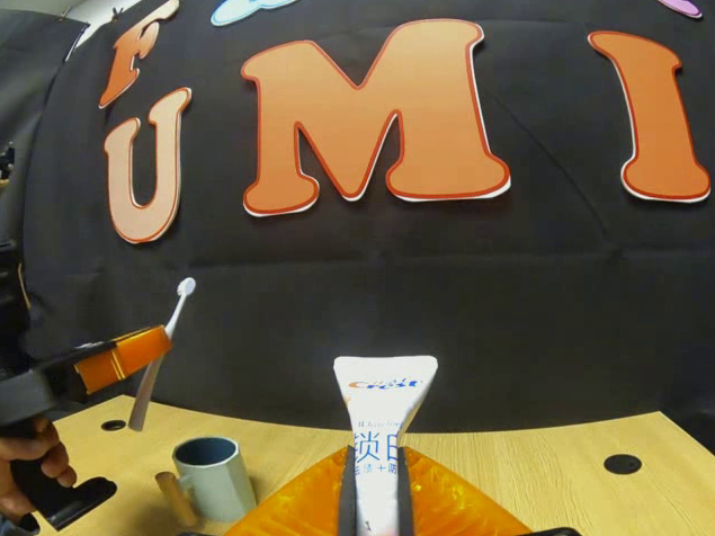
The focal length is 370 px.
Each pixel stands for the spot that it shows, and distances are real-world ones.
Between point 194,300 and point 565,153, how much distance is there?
1.940ft

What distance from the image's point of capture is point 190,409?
597 millimetres

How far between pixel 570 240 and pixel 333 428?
45.5 cm

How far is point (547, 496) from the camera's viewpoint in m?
0.274

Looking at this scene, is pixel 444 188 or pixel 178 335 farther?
pixel 178 335

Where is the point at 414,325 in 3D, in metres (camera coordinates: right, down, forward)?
(0.073, 0.083, 0.450)

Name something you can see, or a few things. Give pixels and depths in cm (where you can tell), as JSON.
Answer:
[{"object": "toothbrush", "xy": [141, 401]}, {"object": "white toothpaste tube", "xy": [385, 407], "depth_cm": 14.4}, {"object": "grey-blue cup", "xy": [213, 476], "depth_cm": 26.7}, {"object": "black cloth wall", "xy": [547, 306], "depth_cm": 39.5}, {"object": "wooden desktop", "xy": [547, 487], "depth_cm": 29.0}]

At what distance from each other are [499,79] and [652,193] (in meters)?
0.246

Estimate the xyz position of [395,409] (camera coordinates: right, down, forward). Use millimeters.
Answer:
(16, 68, 142)

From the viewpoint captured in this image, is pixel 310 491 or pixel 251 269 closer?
pixel 310 491

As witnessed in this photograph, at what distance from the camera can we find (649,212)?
1.085 ft

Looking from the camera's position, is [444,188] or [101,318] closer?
[444,188]

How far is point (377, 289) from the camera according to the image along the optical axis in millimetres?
457

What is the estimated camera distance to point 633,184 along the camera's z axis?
1.088ft

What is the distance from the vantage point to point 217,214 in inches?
20.47

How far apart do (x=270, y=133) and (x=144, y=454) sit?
0.574m

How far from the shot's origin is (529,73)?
35.2 cm

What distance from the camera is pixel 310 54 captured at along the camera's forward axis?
0.442m
